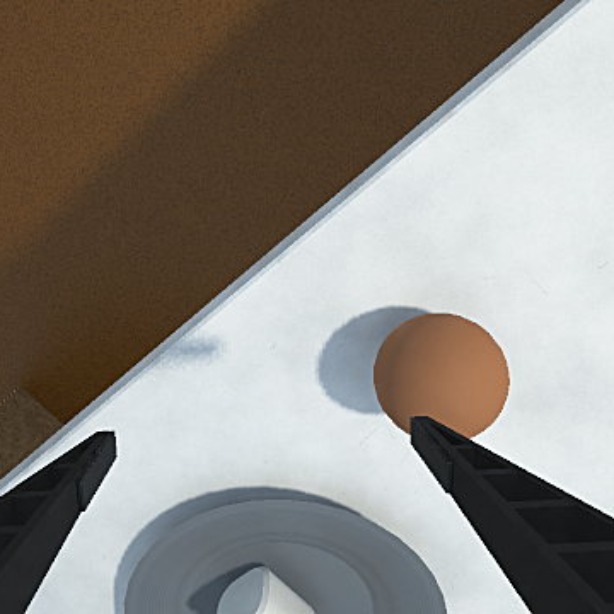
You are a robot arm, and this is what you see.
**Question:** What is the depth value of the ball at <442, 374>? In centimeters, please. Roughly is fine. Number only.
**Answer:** 22

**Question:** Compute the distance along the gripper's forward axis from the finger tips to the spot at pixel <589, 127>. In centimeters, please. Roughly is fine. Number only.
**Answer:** 8

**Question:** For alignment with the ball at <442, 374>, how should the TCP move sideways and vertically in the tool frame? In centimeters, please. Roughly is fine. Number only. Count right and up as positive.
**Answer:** [+7, +0]

